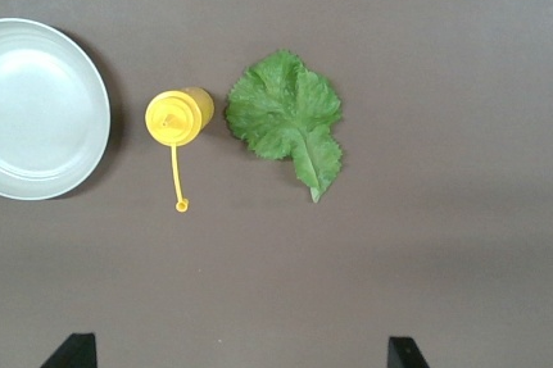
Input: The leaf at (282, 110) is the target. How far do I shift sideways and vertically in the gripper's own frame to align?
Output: right 0.019 meters / up 0.077 meters
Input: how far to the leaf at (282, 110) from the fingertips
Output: 0.403 meters
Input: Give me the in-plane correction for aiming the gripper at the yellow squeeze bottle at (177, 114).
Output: left 0.071 meters / up 0.074 meters
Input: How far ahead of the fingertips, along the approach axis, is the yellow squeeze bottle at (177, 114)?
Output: 0.259 meters
